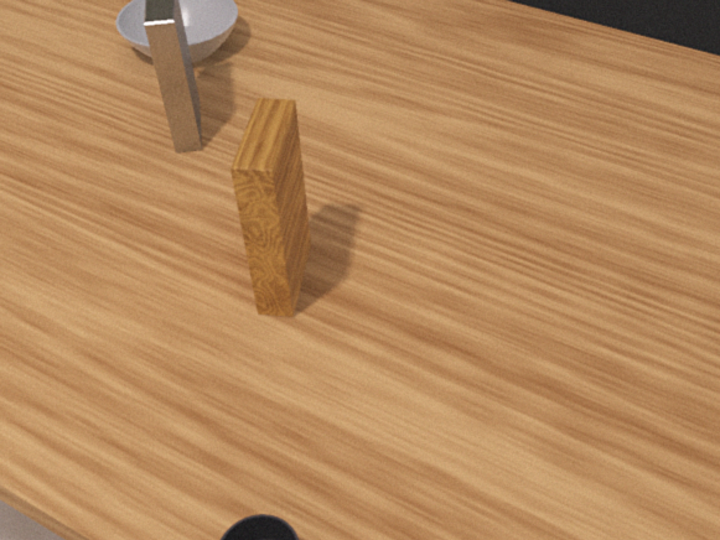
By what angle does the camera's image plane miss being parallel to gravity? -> 45°
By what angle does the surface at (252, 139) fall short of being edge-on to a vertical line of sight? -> 90°
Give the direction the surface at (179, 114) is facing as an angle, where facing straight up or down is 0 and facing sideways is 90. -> 90°
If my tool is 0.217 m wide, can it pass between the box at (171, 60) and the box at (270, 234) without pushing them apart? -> no
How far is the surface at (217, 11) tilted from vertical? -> 38°
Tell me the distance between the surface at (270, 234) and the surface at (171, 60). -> 0.177 m
